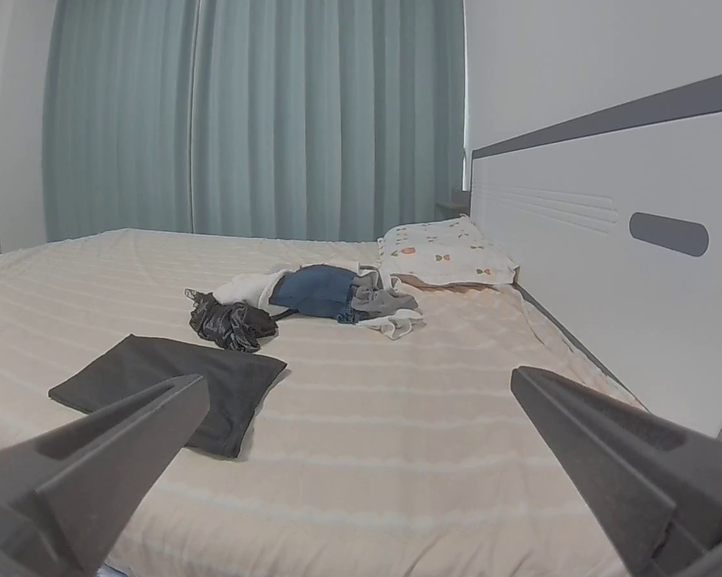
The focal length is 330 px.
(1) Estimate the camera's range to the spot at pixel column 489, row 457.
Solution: The spot at pixel column 489, row 457 sits 0.390 m from the camera.
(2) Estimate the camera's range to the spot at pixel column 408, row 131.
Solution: The spot at pixel column 408, row 131 sits 1.748 m from the camera.
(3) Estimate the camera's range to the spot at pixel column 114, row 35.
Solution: The spot at pixel column 114, row 35 sits 1.618 m from the camera.
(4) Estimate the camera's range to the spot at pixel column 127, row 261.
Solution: The spot at pixel column 127, row 261 sits 1.118 m from the camera.
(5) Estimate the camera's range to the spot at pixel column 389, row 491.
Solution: The spot at pixel column 389, row 491 sits 0.353 m from the camera.
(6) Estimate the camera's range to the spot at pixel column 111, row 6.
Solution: The spot at pixel column 111, row 6 sits 1.538 m from the camera.
